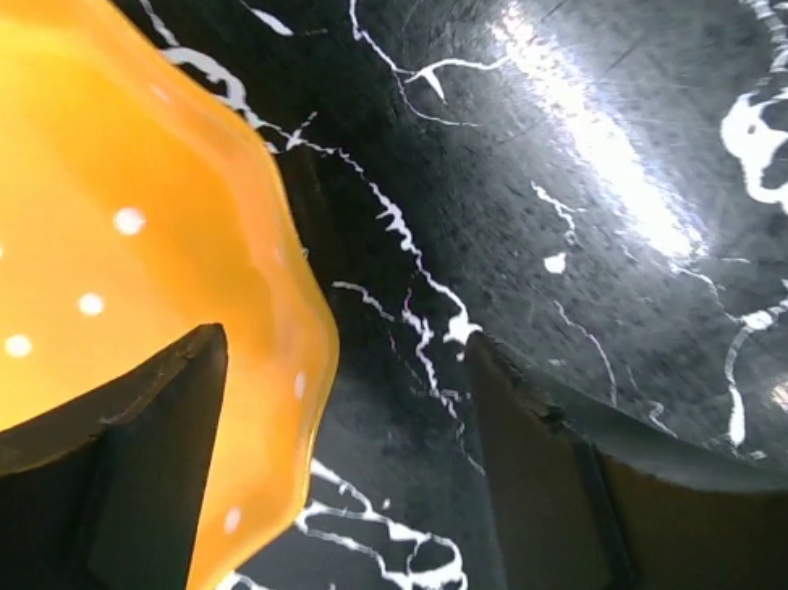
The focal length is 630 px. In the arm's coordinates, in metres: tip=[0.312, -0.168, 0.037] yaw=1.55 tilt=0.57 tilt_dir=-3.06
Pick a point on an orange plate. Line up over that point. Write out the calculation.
Orange plate: at (52, 204)
Spot straight below the gripper: (354, 305)
Gap right in the picture ≈ -0.078 m
Gap up in the picture ≈ 0.028 m
Picture right, in the arm's axes = (cos(yaw), sin(yaw)) = (cos(1.55), sin(1.55)) = (0.021, 1.000)
Picture up, in the arm's axes = (-sin(yaw), cos(yaw)) = (-1.000, 0.021)
Move = gap right × picture right + gap up × picture up = -0.078 × (0.021, 1.000) + 0.028 × (-1.000, 0.021) = (-0.030, -0.077) m
New position = tip + move = (0.312, -0.168) + (-0.030, -0.077) = (0.282, -0.245) m
Length of the move = √((-0.030)² + (-0.077)²) = 0.083 m
Already lined up (within 0.02 m)? 0.083 ≥ 0.02, so no
